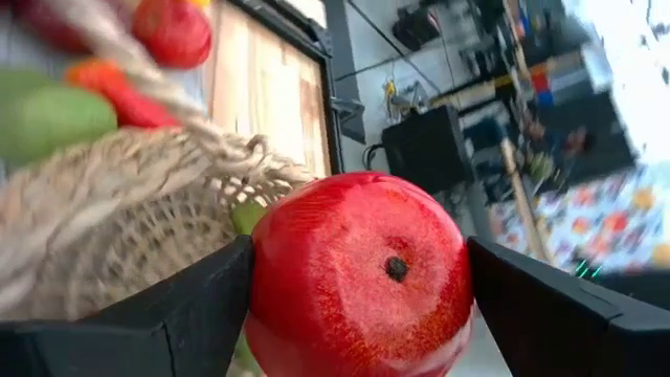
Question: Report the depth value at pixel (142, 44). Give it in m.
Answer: Looks like 0.350 meters.

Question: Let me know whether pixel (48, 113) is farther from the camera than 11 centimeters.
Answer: Yes

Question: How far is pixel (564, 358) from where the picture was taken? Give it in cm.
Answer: That's 6.9 centimeters.

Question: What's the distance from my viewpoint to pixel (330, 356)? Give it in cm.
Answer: I'd estimate 8.3 centimeters.

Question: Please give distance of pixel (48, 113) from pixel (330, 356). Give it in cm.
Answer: I'd say 27.2 centimeters.

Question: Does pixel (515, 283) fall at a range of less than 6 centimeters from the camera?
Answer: No

